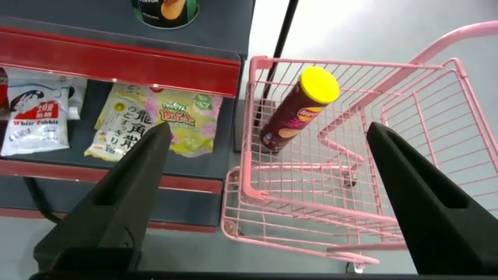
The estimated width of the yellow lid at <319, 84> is 6.8 centimeters.
